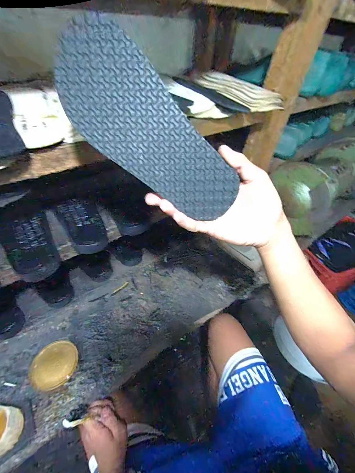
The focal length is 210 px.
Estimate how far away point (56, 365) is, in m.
0.459
